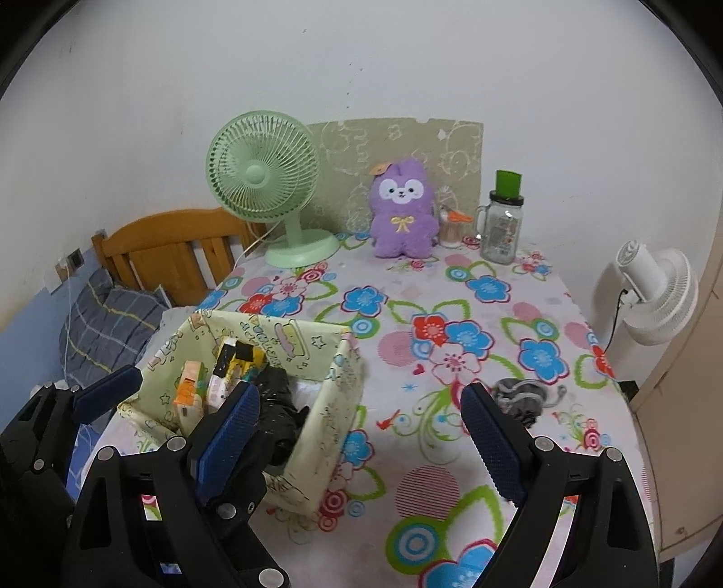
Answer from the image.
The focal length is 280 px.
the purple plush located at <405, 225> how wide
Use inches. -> 5.0
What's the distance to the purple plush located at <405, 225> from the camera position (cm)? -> 52.1
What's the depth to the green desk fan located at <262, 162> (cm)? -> 39.4
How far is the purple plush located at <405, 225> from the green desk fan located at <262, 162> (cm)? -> 29.2
